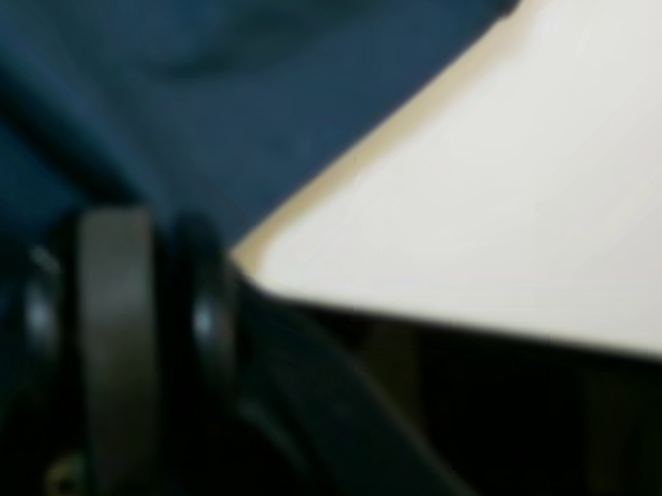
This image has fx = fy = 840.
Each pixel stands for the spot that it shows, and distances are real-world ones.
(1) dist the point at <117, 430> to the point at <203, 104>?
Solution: 7.5 centimetres
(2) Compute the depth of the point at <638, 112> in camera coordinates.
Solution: 20.2 centimetres
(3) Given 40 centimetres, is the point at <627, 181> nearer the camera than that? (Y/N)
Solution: Y
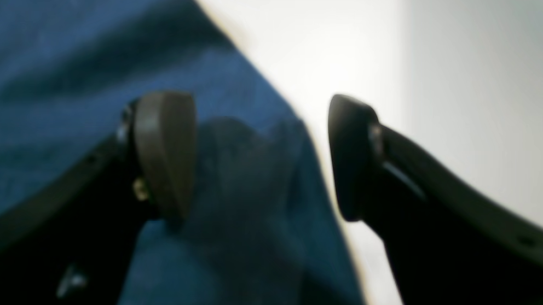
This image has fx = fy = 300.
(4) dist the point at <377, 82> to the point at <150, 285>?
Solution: 12.4 centimetres
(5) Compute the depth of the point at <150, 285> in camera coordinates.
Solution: 10.4 centimetres
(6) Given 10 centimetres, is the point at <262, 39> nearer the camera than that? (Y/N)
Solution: N
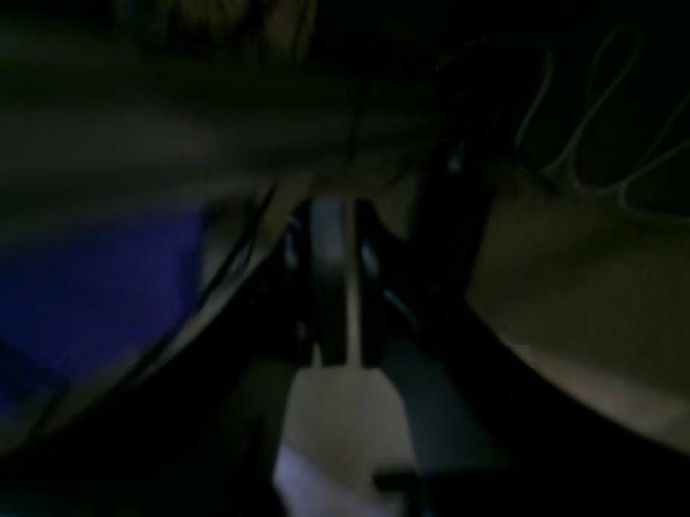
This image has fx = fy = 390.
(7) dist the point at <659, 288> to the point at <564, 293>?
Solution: 10.5 centimetres
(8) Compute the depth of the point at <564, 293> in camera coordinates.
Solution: 53.7 centimetres
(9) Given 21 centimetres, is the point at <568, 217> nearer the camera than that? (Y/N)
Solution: N
